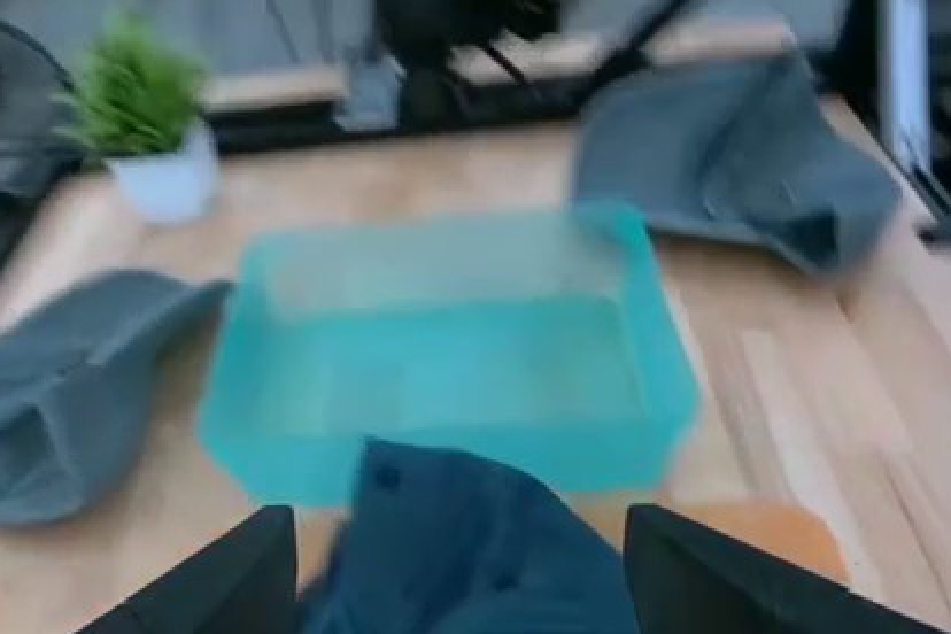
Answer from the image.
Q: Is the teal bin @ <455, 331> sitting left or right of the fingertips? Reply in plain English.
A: In this image, the teal bin @ <455, 331> sits on the gripper's right.
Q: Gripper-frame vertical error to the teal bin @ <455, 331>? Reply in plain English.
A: In the end effector's frame, the vertical correction needed to align with the teal bin @ <455, 331> is 7.5 centimeters down.
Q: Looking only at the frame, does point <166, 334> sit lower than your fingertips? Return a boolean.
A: False.
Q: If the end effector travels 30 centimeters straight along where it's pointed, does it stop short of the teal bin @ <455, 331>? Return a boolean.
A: True
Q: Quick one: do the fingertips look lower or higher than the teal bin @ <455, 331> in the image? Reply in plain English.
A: In the image, the fingertips appear lower than the teal bin @ <455, 331>.
